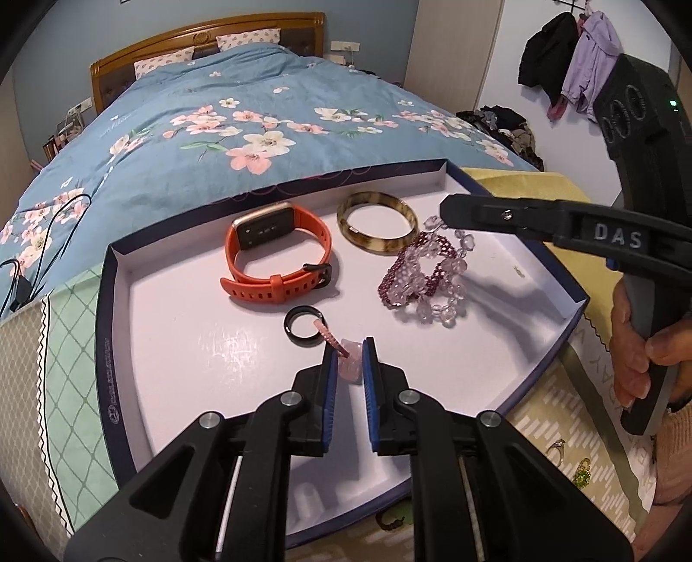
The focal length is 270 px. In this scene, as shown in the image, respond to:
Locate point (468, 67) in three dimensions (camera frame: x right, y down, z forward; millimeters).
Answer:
(889, -1582, 1368)

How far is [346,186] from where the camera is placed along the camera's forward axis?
0.660 ft

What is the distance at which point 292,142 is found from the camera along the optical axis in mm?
426

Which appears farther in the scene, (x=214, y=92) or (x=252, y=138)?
(x=214, y=92)

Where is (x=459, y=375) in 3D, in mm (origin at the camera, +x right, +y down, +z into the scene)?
(62, 54, 135)

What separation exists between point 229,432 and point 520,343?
0.174 metres

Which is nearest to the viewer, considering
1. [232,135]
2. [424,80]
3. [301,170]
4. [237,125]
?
[301,170]

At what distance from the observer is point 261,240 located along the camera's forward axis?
17.0 centimetres

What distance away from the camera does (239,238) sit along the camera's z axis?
15.8 cm

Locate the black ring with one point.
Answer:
(304, 324)

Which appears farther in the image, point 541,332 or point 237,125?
point 237,125

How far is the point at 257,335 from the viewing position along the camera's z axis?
0.137 m

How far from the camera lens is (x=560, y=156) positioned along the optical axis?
1082 mm

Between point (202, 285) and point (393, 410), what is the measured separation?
13.6cm

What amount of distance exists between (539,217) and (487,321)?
87 mm

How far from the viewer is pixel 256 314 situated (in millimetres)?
145

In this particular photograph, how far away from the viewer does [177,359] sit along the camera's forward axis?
0.120 meters

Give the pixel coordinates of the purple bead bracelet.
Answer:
(437,260)

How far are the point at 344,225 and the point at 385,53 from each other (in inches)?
100.64
